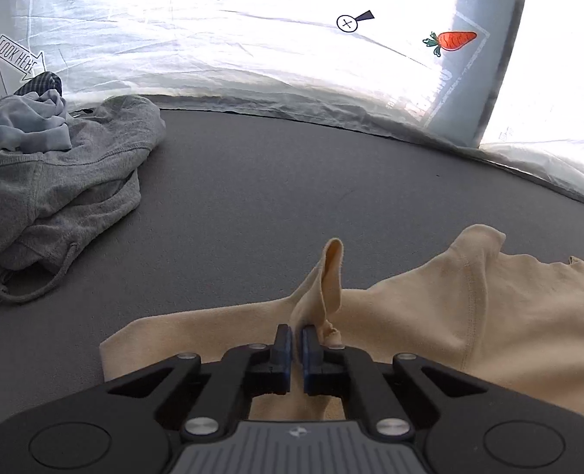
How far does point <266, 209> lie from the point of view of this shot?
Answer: Approx. 31.5 centimetres
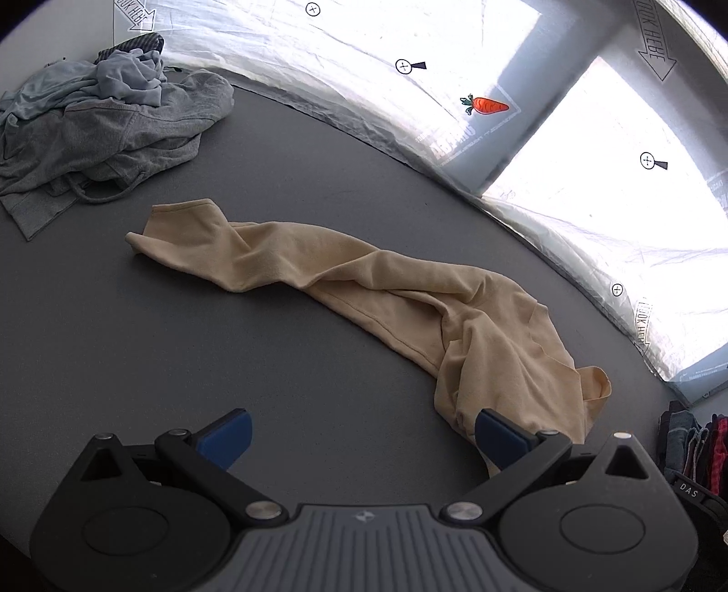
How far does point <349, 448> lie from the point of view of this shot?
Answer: Approx. 27.9 centimetres
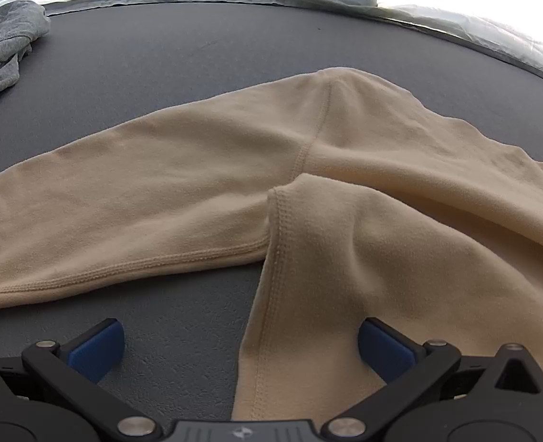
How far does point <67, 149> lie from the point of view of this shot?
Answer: Approx. 19.6 centimetres
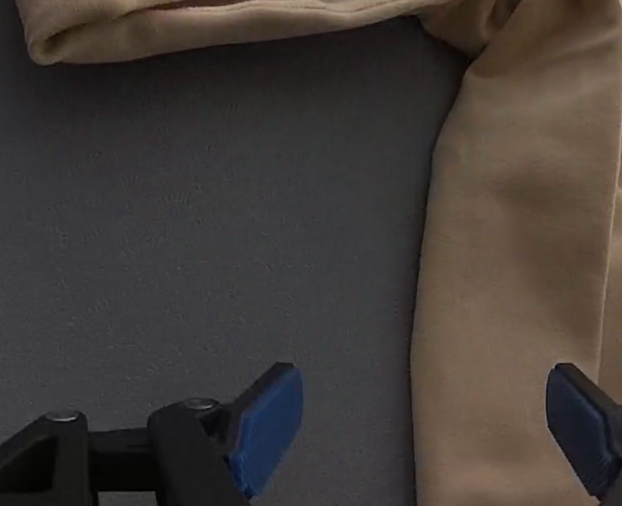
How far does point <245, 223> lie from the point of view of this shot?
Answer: Approx. 20.4 centimetres
